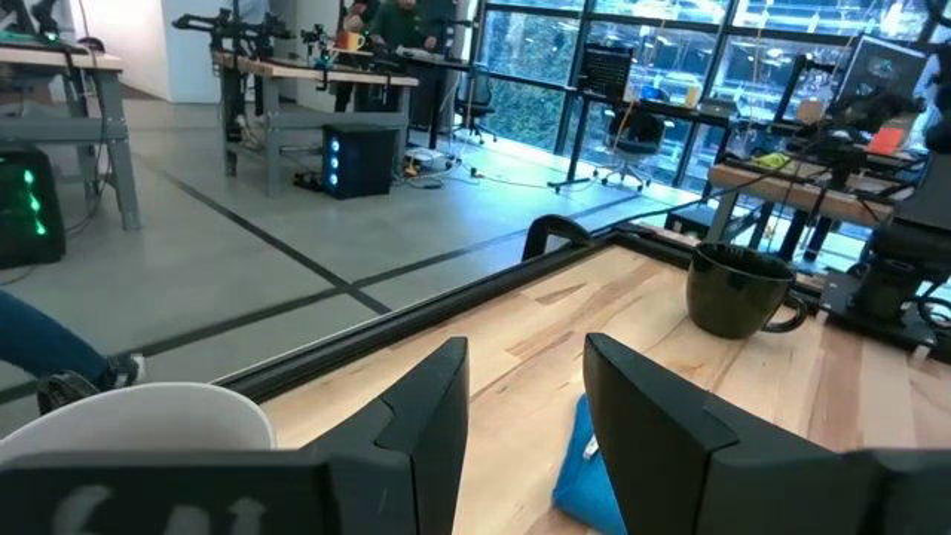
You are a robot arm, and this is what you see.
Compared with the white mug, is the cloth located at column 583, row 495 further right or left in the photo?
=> right
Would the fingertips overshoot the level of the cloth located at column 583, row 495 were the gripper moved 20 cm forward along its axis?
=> yes
